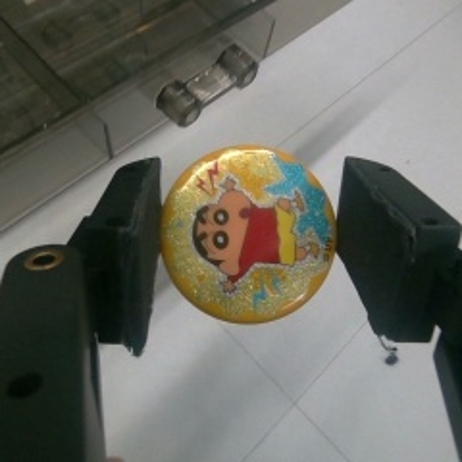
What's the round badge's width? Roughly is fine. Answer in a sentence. Width-wise, the round badge comes in at 4 cm.
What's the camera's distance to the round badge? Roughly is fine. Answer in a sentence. From the lens, the round badge is about 10 cm away.
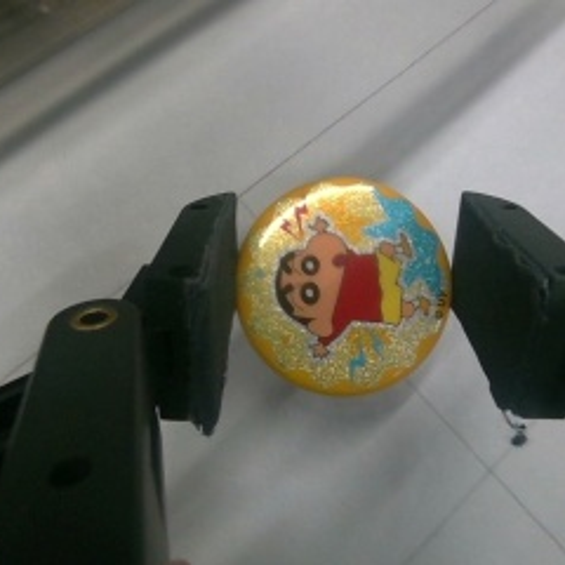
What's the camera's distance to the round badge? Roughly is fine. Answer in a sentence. From the lens, the round badge is about 10 cm away.
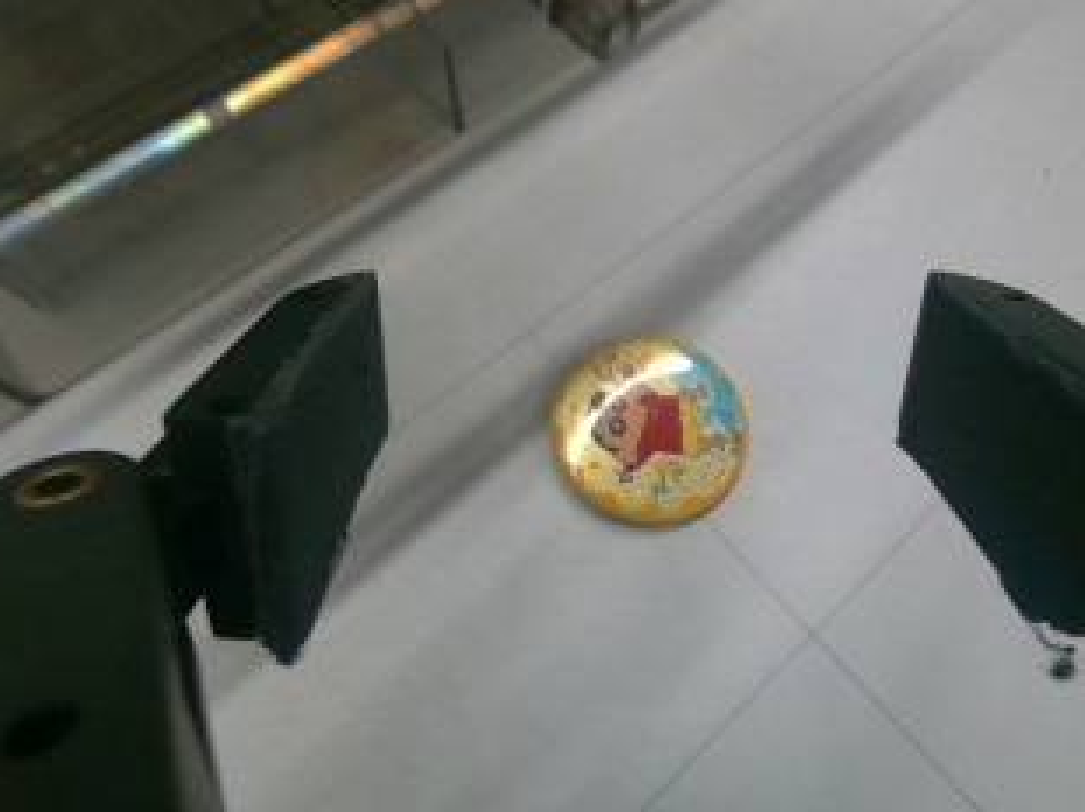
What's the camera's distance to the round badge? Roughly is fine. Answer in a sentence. From the lens, the round badge is about 17 cm away.
